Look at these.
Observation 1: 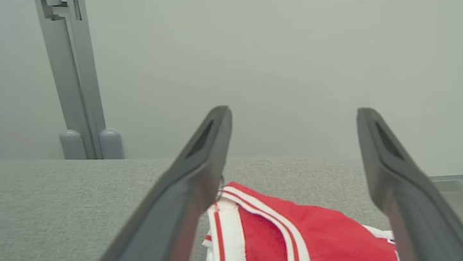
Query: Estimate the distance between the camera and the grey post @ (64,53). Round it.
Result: Roughly 60 cm.
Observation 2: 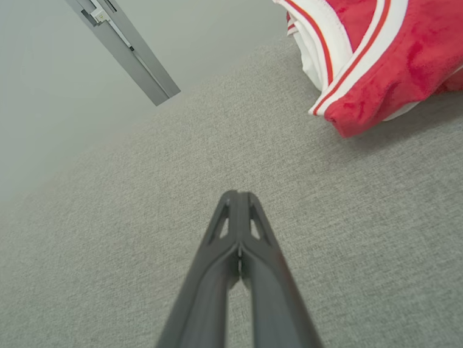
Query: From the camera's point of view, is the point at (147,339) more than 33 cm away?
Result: Nope.
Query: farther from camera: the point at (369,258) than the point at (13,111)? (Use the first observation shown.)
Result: Nope.
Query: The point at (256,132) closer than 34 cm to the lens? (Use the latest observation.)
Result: Yep.
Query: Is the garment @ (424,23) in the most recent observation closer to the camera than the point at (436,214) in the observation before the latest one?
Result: Nope.
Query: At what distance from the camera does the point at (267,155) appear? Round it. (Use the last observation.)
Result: Roughly 22 cm.
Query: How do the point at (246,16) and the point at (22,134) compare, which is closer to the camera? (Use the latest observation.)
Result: The point at (246,16).
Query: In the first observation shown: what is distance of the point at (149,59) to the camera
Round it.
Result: Roughly 61 cm.
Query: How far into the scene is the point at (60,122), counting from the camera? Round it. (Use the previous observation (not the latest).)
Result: Roughly 68 cm.
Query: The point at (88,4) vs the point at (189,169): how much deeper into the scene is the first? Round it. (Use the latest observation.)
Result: Roughly 31 cm.
